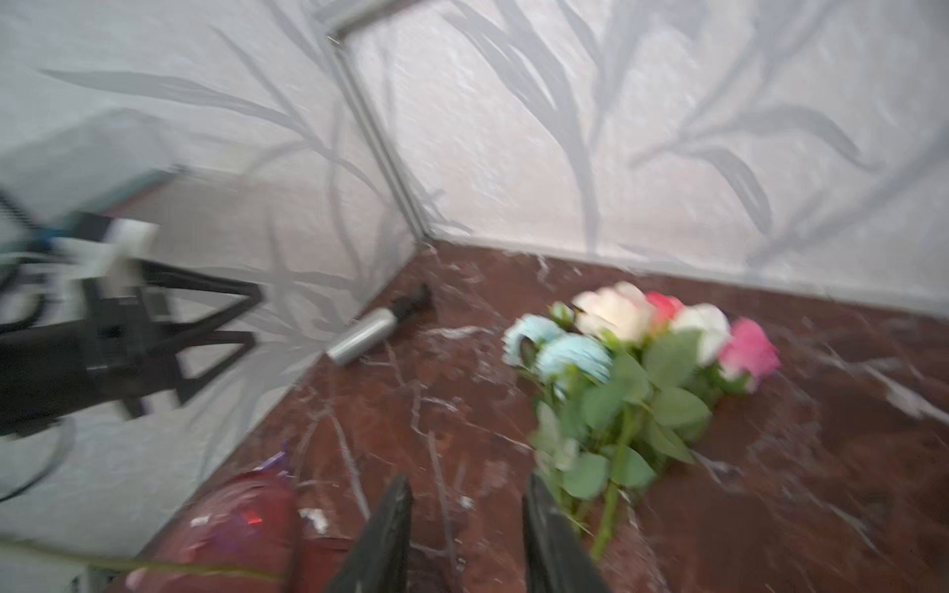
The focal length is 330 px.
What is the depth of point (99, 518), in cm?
46.7
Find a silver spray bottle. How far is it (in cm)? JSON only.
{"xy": [373, 328], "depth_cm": 53.9}
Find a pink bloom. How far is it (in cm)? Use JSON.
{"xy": [749, 353], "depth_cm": 30.4}
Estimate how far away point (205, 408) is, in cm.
54.0
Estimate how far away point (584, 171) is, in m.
0.471
